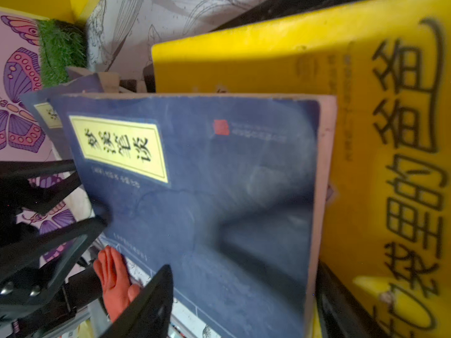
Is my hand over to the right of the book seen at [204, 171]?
Yes
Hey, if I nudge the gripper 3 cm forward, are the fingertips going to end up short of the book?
No
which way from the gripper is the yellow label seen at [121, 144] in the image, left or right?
Left
